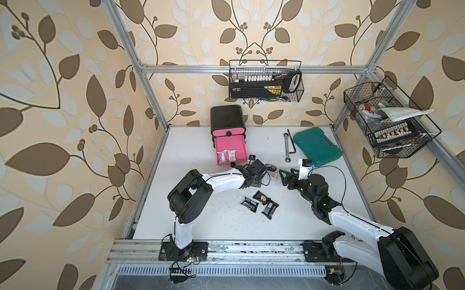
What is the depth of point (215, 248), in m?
0.766
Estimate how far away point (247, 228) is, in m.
0.820
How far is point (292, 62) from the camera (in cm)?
92.2
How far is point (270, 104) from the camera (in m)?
1.133
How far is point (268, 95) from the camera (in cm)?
86.9
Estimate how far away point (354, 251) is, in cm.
55.8
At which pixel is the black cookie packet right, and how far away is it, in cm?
(269, 210), 85.6 cm
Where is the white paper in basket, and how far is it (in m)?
(394, 114), 0.648 m
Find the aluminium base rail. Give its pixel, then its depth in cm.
(261, 253), 76.4 cm
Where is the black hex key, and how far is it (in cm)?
(288, 130), 120.6 cm
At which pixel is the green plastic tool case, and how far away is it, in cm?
(318, 149), 106.4 cm
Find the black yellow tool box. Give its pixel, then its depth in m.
(275, 85), 0.821 m
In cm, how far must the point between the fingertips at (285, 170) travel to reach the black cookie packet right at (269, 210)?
20.7
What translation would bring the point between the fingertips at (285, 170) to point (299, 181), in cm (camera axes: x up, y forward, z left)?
-2.9, -9.9, -3.7
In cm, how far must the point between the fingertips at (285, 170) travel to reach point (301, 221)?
25.1
